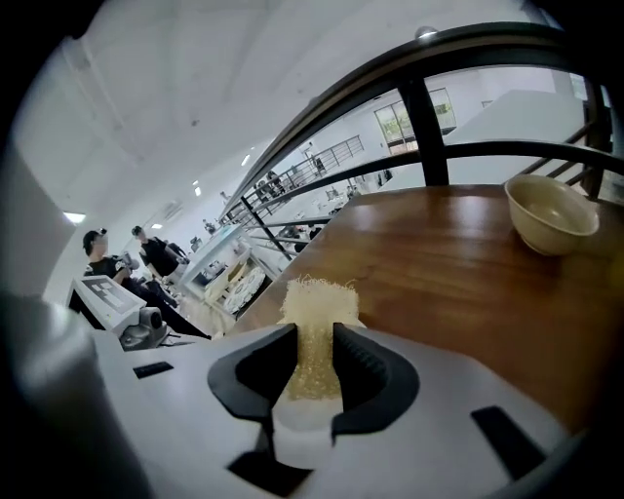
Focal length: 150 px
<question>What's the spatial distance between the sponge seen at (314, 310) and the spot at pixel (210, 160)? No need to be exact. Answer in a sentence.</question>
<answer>Going straight from the sponge seen at (314, 310) to the spot at pixel (210, 160) covers 466 cm.</answer>
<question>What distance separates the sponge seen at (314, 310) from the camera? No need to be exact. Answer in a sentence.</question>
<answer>The distance from the camera to the sponge seen at (314, 310) is 11 cm.</answer>
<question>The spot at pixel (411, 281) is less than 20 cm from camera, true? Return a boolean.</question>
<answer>True</answer>
